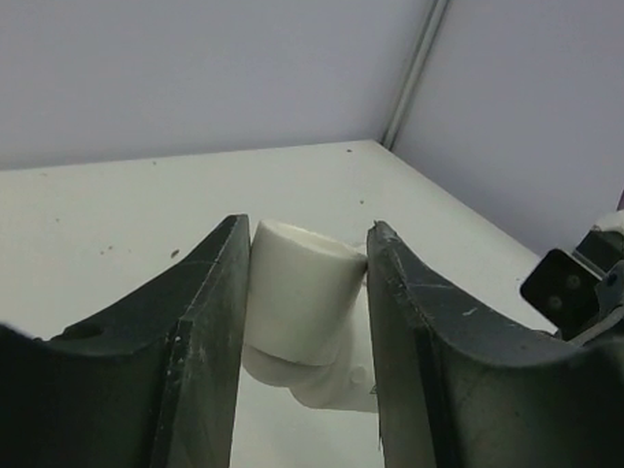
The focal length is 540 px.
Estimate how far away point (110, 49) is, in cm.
62.5
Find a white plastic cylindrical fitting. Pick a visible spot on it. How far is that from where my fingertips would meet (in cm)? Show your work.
Where the fingertips would meet: pixel (306, 235), depth ≈ 14.9 cm
White plastic cylindrical fitting: pixel (305, 274), depth ≈ 13.8 cm
Ahead = object depth − fingertip depth = 13.8 − 14.9 = -1.1 cm
Right of the fingertips ≈ 0.0 cm
Down from the fingertips ≈ 0.9 cm
Total distance = √(ahead² + right² + down²) = √((-1.1)² + 0.0² + 0.9²) = 1.4 cm
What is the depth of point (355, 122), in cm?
98.2
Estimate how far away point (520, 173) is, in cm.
85.8
